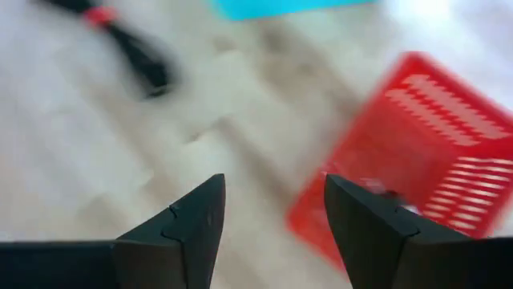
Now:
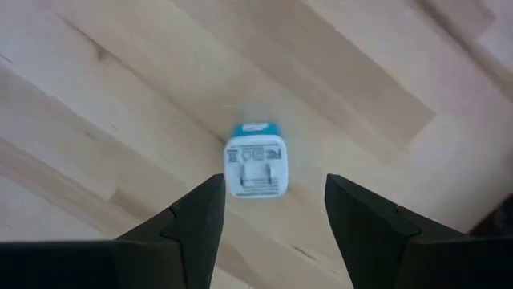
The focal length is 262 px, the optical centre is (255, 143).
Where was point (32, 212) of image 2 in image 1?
out of view
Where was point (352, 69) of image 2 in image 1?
out of view
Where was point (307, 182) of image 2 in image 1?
out of view
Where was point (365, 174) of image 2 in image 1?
out of view
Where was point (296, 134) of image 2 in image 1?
out of view
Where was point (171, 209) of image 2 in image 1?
on the gripper
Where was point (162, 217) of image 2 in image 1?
on the gripper
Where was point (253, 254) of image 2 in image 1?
out of view
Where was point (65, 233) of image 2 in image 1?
out of view
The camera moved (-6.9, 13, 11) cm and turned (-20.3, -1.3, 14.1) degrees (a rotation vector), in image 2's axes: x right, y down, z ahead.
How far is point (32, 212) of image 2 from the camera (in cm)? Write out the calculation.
Same point in image 1: out of view, so can't triangulate
Depth ≈ 19.7 cm
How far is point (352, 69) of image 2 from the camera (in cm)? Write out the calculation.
Same point in image 1: out of view, so can't triangulate
Depth ≈ 16.7 cm
